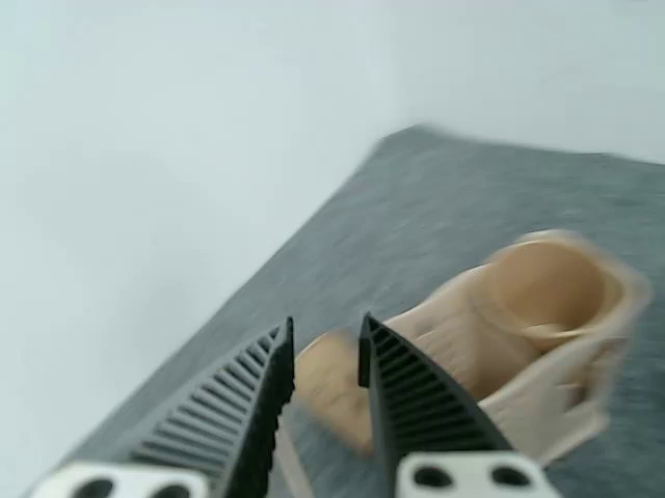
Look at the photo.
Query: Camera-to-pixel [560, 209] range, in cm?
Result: about 53.6 centimeters
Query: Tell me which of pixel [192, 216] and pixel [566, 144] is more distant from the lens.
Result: pixel [566, 144]
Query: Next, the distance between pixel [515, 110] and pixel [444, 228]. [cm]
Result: about 20.4 centimeters
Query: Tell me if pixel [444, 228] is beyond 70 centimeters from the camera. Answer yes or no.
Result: no
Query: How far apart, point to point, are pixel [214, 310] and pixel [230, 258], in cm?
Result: about 6.5 centimeters
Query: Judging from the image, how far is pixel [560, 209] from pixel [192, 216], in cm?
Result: about 41.1 centimeters
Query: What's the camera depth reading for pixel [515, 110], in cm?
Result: about 62.7 centimeters
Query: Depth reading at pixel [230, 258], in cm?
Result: about 55.8 centimeters
